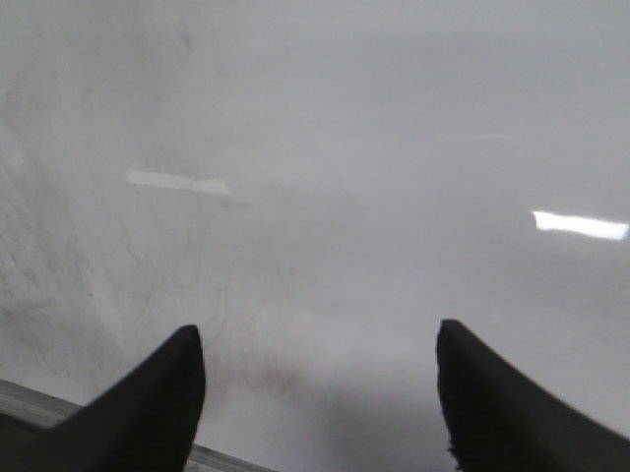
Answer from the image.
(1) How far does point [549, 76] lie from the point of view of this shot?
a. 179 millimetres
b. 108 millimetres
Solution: a
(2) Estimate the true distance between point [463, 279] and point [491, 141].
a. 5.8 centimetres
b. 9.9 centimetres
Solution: a
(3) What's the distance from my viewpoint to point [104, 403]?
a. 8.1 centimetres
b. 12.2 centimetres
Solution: a
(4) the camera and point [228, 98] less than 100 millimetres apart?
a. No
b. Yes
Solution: a
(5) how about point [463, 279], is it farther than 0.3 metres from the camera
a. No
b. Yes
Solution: a
